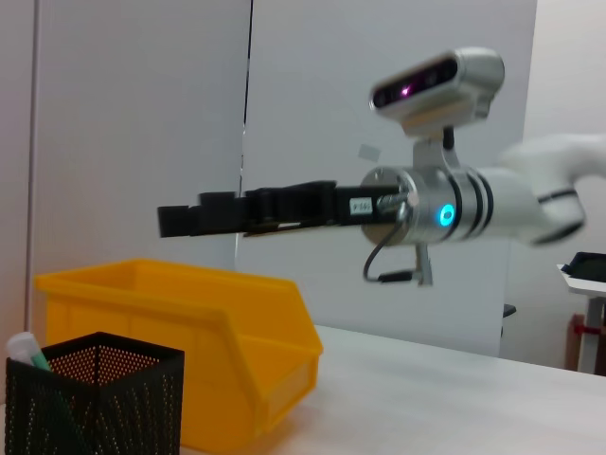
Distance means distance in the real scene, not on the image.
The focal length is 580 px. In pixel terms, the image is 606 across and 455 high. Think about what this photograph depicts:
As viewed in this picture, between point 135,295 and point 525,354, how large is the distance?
2486mm

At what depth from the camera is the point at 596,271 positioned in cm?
204.7

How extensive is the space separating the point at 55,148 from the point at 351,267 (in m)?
0.460

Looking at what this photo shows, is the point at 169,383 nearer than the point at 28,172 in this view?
Yes

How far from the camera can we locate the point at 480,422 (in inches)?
22.21

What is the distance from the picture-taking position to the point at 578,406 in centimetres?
62.4

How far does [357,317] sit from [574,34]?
2130 millimetres

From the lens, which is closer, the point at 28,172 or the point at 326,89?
the point at 28,172

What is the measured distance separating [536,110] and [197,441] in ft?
7.971

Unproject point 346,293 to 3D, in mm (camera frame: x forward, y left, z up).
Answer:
(869, -74, -95)

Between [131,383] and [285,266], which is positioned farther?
[285,266]

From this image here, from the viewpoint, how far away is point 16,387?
0.313 metres

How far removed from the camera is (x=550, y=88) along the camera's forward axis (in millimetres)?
2482

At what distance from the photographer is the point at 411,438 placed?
1.701 ft

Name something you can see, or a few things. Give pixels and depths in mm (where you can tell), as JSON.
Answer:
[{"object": "yellow bin", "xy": [204, 332], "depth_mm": 436}, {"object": "mesh", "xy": [96, 392]}]

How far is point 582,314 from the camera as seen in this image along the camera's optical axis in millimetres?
2520

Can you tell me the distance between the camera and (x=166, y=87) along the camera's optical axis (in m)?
0.708

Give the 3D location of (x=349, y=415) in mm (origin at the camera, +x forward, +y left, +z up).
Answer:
(556, -51, -178)
